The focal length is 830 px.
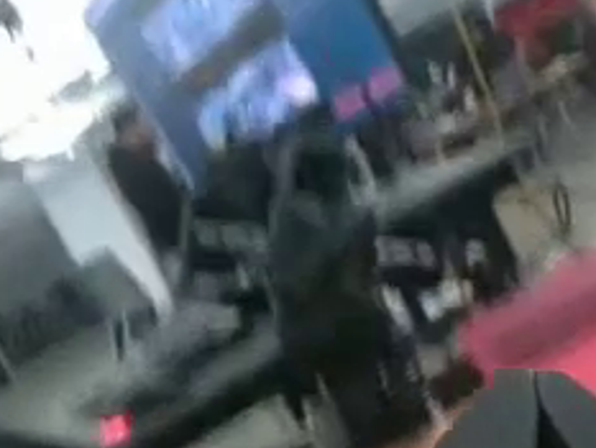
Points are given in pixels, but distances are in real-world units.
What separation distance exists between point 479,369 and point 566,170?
14.590 feet

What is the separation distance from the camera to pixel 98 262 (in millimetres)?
4900

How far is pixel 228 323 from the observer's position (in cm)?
121.5

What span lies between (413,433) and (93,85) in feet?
14.07

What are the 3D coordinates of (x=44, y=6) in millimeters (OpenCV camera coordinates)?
(-1275, -1127, 4698)

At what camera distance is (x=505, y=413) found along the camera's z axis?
8.5 centimetres

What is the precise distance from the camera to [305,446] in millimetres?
811

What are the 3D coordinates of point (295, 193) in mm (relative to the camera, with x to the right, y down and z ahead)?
(2, -23, 640)

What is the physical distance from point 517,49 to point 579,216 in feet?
3.75

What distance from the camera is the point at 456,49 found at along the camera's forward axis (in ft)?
15.78

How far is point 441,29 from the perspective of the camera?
4785mm

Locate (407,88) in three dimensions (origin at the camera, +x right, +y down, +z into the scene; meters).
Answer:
(0.141, -0.169, 1.040)

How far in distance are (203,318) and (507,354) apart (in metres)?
0.67

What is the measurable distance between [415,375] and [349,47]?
1.558ft

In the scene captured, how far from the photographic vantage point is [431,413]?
741 mm

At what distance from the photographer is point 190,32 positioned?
1332 millimetres

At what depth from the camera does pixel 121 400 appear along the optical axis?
109.0 centimetres

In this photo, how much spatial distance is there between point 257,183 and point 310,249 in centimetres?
8.9
